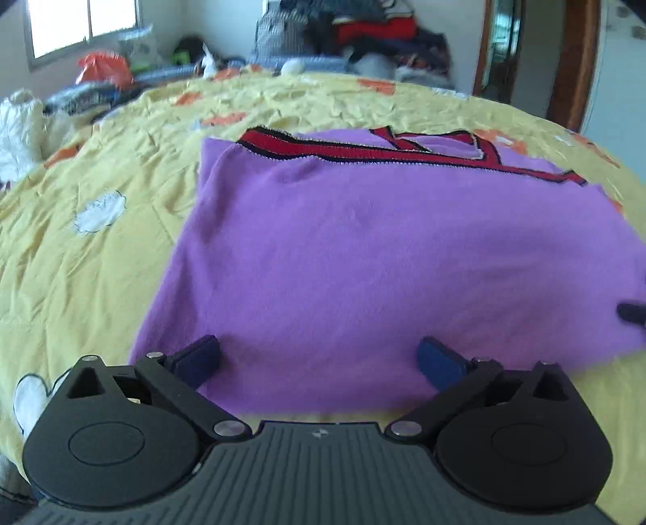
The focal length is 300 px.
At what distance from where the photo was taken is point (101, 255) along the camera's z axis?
7.73 inches

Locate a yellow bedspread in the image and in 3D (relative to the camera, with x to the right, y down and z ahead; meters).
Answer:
(81, 263), at (-0.195, -0.006, 0.190)

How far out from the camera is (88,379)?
7.2cm

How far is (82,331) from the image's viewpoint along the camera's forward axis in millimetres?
149

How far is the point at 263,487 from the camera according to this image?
44 millimetres

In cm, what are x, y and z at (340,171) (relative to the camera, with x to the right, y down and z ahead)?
(1.8, -8.6, 25.1)

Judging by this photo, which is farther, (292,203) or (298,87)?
(298,87)

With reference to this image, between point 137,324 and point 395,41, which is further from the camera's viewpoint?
point 395,41

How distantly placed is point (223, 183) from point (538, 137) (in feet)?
1.89

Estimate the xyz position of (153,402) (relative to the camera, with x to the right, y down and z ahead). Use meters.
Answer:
(-0.051, 0.040, 0.076)

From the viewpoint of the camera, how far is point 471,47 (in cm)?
163.6

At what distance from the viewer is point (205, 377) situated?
0.11 metres

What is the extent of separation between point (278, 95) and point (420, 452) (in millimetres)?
542

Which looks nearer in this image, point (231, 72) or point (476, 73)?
point (231, 72)

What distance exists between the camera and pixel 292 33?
1.43 meters

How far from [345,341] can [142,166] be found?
1.010 ft

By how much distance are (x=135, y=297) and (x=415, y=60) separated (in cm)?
211.5

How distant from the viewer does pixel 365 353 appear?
0.14 m
